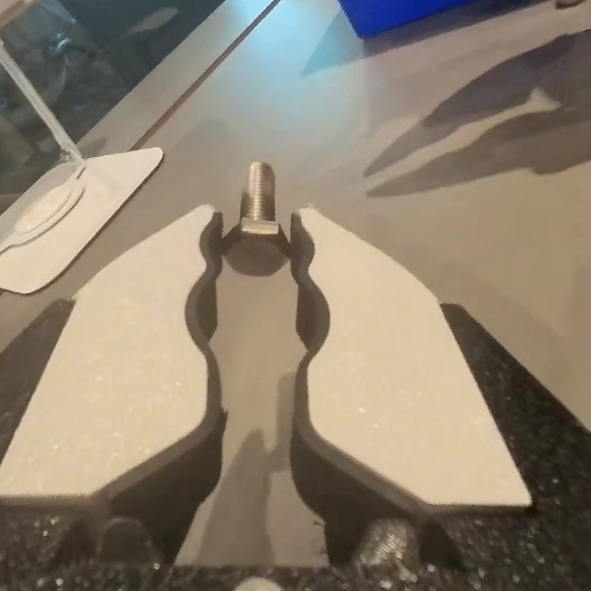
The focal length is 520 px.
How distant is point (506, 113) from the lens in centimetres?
25.3

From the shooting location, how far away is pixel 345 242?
4.46 inches

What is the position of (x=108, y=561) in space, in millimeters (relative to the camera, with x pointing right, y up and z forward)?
(-21, -29, 58)

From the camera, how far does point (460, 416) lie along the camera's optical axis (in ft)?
0.256

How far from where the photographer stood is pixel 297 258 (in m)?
0.115

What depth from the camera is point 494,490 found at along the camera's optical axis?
6.9 centimetres

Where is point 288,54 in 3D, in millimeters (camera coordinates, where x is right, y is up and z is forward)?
(-9, 221, 452)

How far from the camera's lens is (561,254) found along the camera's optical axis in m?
0.188

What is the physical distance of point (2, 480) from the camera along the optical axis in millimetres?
64

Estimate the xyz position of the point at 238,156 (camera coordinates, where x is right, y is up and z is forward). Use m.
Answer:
(-0.043, 0.102, 0.361)

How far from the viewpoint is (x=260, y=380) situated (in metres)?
0.212

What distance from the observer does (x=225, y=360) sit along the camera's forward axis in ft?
0.751
